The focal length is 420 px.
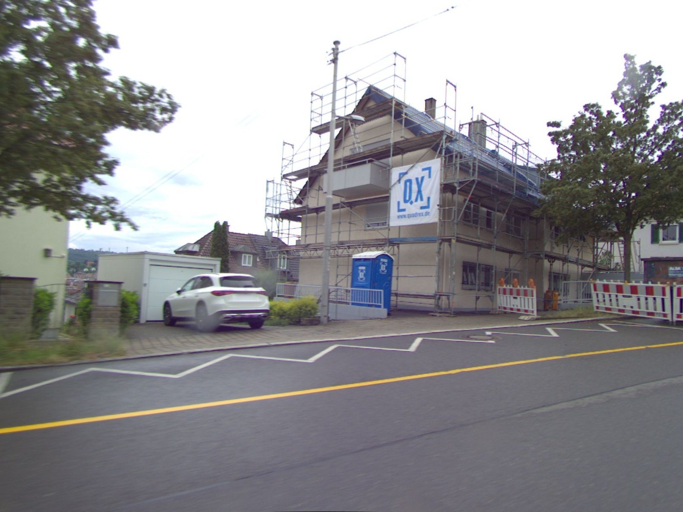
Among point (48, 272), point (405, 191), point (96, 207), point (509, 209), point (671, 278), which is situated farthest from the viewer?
point (509, 209)

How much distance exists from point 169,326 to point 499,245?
46.4 ft

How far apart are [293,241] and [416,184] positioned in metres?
8.36

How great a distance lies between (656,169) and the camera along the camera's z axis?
15.7 meters

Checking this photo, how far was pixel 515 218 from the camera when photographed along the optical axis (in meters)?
23.9

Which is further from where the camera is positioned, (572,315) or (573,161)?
(573,161)

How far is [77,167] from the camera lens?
7.33 meters

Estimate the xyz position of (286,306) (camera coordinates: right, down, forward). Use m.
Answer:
(-1.84, 1.62, 13.85)

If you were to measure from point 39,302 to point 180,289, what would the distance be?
3811mm

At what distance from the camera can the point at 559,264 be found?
2476cm

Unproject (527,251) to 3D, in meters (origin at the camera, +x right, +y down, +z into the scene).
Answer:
(8.60, -0.19, 19.81)

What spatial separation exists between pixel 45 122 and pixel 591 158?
15.2 m

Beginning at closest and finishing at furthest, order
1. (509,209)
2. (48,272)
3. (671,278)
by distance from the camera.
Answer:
1. (671,278)
2. (48,272)
3. (509,209)

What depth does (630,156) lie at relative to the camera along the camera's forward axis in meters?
13.9

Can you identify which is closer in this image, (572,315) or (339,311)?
(572,315)

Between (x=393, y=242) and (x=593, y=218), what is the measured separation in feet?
25.5

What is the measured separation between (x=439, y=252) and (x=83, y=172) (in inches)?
547

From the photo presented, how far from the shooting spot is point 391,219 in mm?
17832

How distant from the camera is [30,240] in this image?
40.9ft

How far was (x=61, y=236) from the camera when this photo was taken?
1304 centimetres

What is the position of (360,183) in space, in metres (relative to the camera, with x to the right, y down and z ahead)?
(0.85, -3.20, 19.39)

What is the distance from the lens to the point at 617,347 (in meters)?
7.56

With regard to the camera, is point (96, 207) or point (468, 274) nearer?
point (96, 207)
